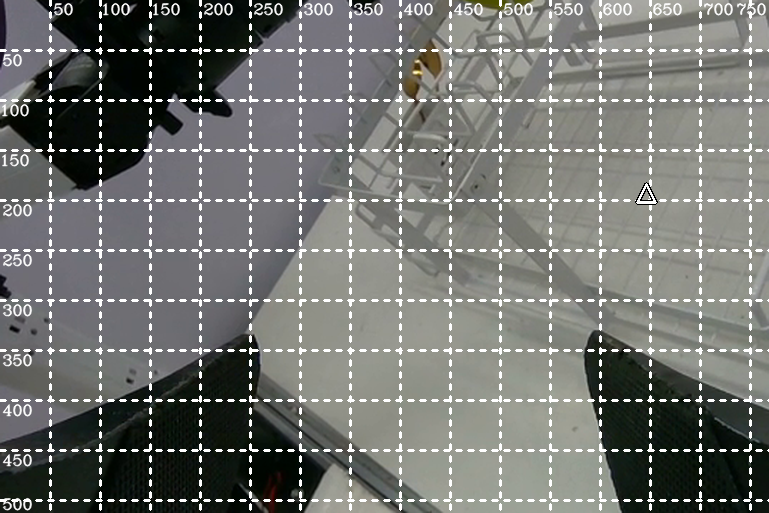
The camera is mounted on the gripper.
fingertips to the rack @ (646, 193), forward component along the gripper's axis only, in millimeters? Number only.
305
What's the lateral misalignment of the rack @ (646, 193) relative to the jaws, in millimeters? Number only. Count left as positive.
-207
